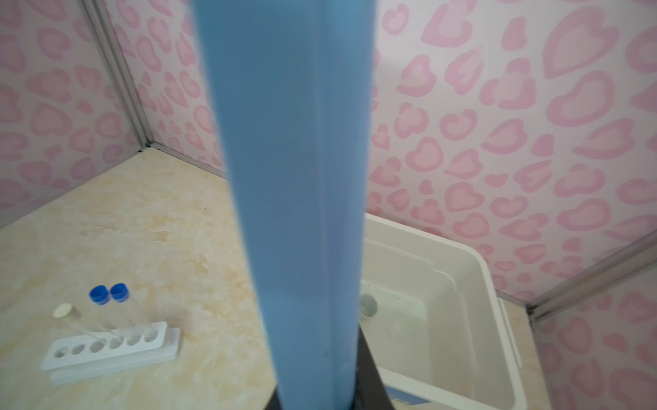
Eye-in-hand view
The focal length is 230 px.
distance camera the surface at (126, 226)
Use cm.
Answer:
It's roughly 51.4 centimeters from the lens.
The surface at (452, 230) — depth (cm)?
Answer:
The surface at (452, 230) sits about 54.5 centimeters away.
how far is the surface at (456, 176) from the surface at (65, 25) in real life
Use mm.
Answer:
They're about 894 millimeters apart.
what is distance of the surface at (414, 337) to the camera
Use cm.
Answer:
It's roughly 45.9 centimeters from the lens.
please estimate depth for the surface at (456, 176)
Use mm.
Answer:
Depth: 469 millimeters.
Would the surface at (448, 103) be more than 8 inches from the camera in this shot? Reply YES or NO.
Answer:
YES
